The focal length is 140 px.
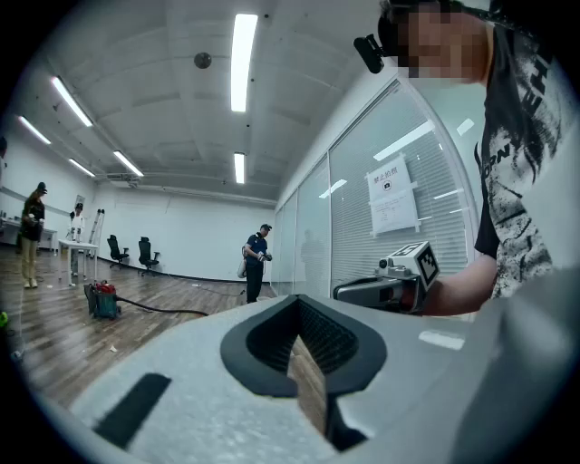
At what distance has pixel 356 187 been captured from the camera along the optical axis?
113.0 centimetres

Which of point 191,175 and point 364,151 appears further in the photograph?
point 191,175

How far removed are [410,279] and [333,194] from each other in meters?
1.404

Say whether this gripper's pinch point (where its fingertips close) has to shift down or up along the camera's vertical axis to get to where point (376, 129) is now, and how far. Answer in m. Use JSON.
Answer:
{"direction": "up", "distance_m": 0.937}

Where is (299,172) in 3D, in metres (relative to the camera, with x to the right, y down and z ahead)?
(0.109, -1.185, 2.541)

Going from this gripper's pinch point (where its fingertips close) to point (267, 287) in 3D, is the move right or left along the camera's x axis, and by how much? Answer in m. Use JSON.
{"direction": "left", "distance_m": 0.753}

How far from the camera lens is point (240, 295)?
284.3 centimetres

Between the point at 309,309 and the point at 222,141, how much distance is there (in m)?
3.869

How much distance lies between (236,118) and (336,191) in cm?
257.5

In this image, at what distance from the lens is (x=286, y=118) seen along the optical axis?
217.4cm

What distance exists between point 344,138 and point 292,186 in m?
1.713

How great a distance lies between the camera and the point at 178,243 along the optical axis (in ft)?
11.181

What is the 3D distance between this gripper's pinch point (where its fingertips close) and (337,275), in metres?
1.230

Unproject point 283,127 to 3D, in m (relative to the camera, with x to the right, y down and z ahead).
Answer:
(-0.217, -2.163, 2.388)

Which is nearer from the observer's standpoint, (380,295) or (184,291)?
(380,295)

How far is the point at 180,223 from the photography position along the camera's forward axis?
348.9cm

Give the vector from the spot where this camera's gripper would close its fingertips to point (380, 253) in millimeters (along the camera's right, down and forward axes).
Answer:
(583, 82, 741)

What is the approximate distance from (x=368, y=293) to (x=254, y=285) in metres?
2.452

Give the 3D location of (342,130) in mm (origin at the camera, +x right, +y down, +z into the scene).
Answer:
(548, -1172, 1309)

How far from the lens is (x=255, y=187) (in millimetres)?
4176

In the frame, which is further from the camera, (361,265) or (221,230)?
(221,230)

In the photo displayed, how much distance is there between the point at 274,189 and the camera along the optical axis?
4.381 meters

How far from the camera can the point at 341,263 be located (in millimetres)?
1206

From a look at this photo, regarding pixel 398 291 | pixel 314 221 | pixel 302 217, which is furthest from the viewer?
pixel 302 217

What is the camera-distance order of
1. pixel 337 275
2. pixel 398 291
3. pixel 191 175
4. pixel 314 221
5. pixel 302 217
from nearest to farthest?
pixel 398 291 < pixel 337 275 < pixel 314 221 < pixel 302 217 < pixel 191 175

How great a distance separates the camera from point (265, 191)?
4.290m

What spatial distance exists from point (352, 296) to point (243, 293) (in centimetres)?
344.2
